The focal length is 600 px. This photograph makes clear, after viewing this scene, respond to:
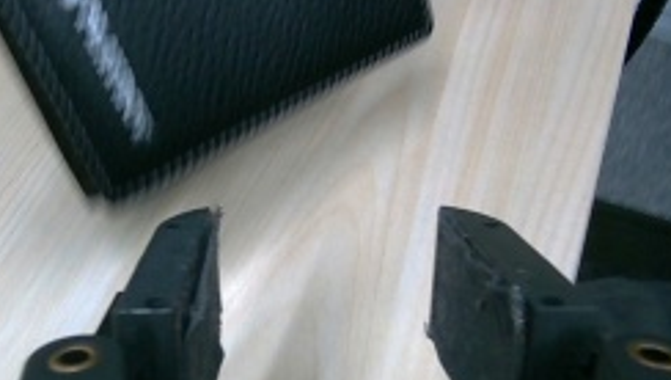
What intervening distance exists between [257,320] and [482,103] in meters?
0.100

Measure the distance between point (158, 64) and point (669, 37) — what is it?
1259mm

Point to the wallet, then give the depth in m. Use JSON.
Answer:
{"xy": [193, 6], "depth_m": 0.135}

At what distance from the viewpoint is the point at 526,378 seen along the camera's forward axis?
0.245 ft

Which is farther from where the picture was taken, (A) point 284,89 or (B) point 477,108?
(B) point 477,108

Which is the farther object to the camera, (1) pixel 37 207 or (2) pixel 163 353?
(1) pixel 37 207

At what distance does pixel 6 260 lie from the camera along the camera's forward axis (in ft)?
0.487

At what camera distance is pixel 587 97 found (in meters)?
0.200

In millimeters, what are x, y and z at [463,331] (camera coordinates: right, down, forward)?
(19, 22, 93)

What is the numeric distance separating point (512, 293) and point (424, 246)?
8.8cm

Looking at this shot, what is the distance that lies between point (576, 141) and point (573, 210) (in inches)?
0.99

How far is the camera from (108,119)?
12.8cm

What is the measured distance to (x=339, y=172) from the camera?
0.573 ft

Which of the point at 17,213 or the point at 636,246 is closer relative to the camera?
the point at 17,213

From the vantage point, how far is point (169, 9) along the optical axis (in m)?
0.132

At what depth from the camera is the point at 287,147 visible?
0.177 meters

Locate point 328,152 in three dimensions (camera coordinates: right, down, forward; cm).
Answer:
(-0.2, -1.1, 17.7)

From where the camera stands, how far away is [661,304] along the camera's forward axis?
10.90 inches
